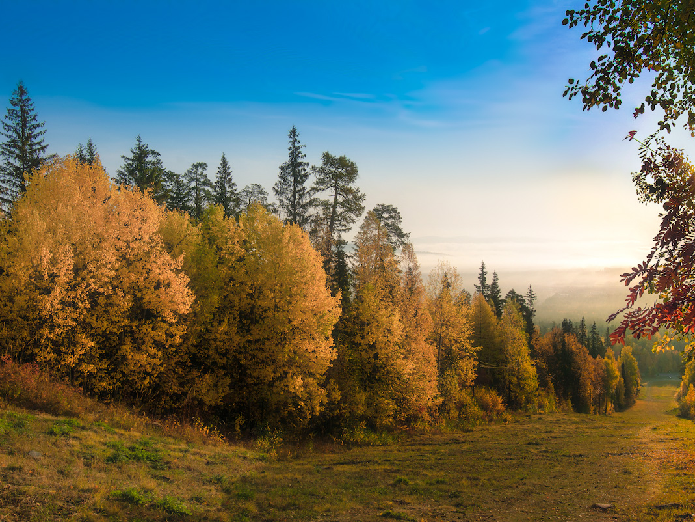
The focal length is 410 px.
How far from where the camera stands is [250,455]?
17934 mm

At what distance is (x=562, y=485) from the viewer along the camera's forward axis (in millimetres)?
15133

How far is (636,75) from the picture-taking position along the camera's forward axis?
449 cm

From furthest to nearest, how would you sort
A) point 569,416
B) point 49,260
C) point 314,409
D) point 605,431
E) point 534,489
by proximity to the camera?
point 569,416 → point 605,431 → point 314,409 → point 49,260 → point 534,489

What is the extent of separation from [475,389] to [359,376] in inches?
708

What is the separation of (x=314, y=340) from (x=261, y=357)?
2765mm

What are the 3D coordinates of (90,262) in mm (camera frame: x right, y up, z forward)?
(-10577, -74, 18516)

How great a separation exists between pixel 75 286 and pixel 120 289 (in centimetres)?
170

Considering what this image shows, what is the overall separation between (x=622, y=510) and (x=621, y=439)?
20392 mm

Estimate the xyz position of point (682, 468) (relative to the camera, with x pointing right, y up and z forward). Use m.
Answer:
(15.30, -9.47, 16.95)

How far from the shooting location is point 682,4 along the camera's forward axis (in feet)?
12.5

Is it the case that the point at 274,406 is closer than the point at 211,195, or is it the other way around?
the point at 274,406

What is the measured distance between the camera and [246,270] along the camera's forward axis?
917 inches

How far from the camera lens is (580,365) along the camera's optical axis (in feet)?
183

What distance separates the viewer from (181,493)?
11072 mm

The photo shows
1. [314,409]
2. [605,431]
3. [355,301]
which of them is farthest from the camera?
[605,431]

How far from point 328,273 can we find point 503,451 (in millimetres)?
20234

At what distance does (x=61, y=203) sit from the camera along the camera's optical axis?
63.0ft

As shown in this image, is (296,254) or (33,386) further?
(296,254)

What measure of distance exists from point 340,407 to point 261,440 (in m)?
5.74

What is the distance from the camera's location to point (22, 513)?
317 inches

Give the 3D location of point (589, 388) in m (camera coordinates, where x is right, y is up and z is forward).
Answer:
(35.98, -18.98, 56.70)

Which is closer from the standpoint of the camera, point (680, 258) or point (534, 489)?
point (680, 258)
